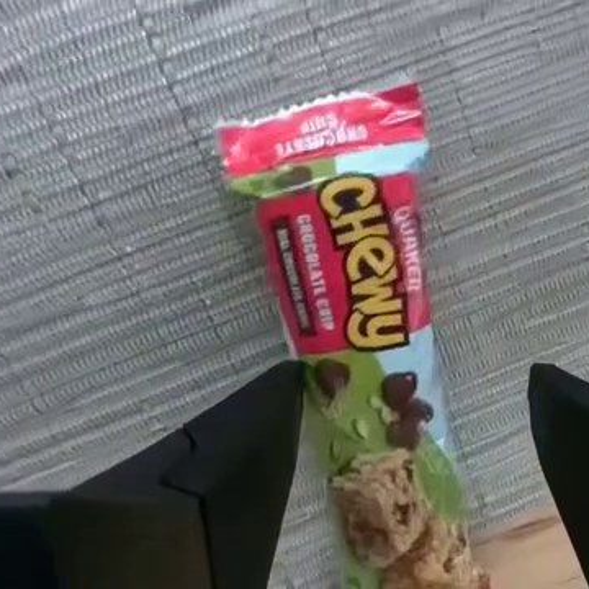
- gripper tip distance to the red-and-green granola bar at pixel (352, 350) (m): 0.021
